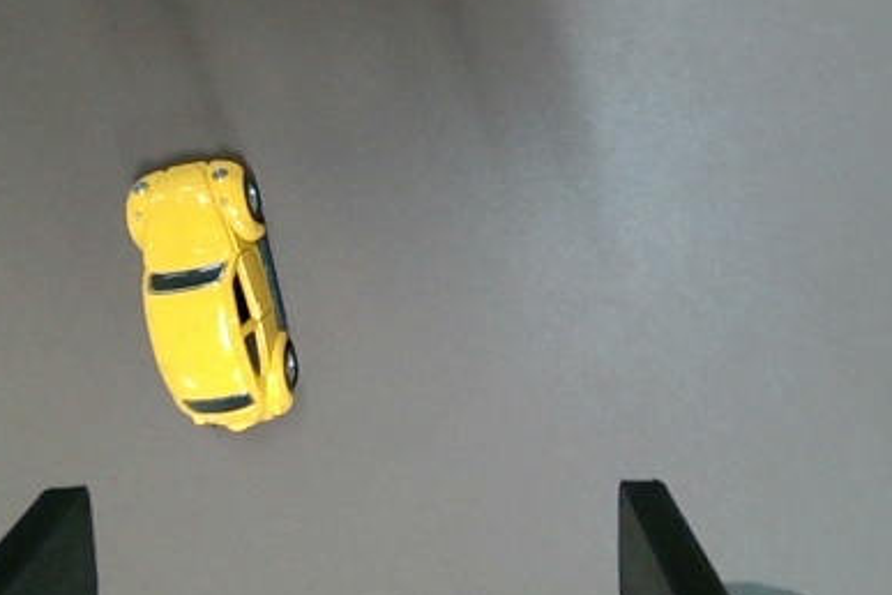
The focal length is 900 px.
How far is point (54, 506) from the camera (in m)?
0.14
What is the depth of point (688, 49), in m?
0.31
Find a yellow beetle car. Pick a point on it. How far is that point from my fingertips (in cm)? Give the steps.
Where the fingertips would meet: at (359, 494), depth ≈ 16.4 cm
Yellow beetle car: at (194, 213), depth ≈ 31.6 cm
Forward = object depth − fingertip depth = 31.6 − 16.4 = 15.2 cm
Right of the fingertips ≈ -6.8 cm
Down from the fingertips ≈ -4.4 cm
Distance = √(forward² + right² + down²) = √(15.2² + (-6.8)² + (-4.4)²) = 17.2 cm
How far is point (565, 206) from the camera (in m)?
0.33
